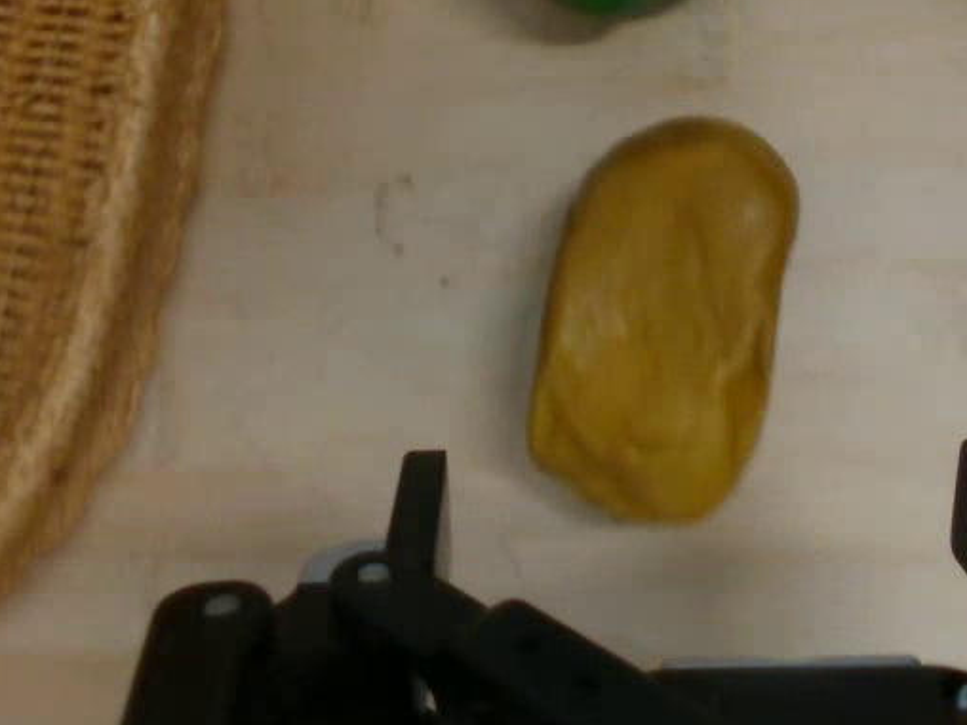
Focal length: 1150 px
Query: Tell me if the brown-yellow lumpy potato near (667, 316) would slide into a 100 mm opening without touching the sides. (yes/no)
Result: Yes
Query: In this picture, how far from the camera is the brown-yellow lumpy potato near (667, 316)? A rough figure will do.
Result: About 26 cm.
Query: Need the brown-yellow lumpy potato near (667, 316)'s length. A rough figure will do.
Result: Estimated 10 cm.
